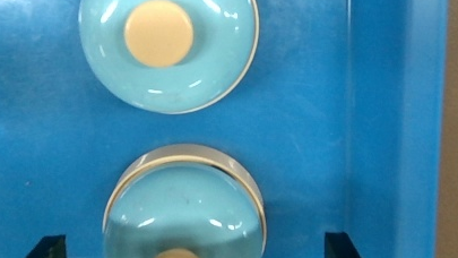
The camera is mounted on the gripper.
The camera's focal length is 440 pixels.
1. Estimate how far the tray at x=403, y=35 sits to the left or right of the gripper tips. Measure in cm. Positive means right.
6.9
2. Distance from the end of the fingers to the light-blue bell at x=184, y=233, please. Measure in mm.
20
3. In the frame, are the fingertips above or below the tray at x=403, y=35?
below
